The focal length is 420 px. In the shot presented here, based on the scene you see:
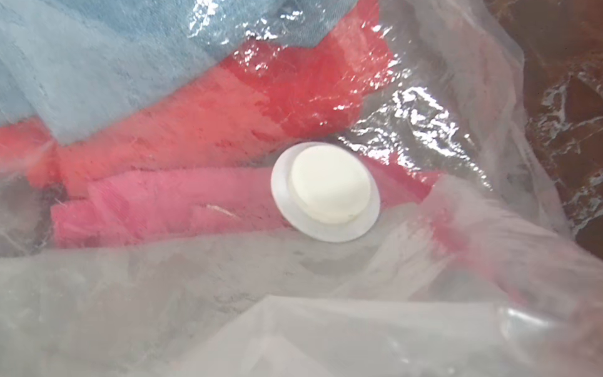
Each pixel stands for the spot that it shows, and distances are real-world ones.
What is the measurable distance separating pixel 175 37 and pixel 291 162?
9.2 centimetres

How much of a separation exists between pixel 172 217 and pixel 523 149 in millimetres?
262

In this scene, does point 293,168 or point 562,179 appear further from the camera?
point 562,179

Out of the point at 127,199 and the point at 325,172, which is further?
the point at 325,172

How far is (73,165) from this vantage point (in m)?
0.222

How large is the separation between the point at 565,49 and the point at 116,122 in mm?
371

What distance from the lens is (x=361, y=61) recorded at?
0.288m

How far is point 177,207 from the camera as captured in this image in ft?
0.782

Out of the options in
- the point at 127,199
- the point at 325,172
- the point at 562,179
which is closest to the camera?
the point at 127,199

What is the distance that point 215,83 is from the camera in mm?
250

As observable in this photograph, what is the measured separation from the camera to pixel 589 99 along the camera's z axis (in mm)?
407

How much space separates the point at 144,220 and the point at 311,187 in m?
0.098

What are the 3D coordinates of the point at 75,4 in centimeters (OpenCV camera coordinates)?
(-11.6, -9.0, 20.9)

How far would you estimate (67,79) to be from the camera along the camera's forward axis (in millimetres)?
207

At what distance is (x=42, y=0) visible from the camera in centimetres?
20.5

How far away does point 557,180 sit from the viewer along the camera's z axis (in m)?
0.358

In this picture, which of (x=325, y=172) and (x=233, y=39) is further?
(x=325, y=172)

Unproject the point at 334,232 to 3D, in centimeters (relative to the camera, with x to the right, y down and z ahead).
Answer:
(1.6, 2.4, 24.5)

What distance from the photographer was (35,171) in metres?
0.229

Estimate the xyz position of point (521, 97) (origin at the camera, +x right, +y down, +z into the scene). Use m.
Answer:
(0.157, -0.060, 0.390)

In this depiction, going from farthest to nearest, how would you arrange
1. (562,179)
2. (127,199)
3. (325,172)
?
(562,179) → (325,172) → (127,199)

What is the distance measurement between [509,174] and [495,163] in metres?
0.012

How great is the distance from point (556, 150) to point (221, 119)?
254 mm
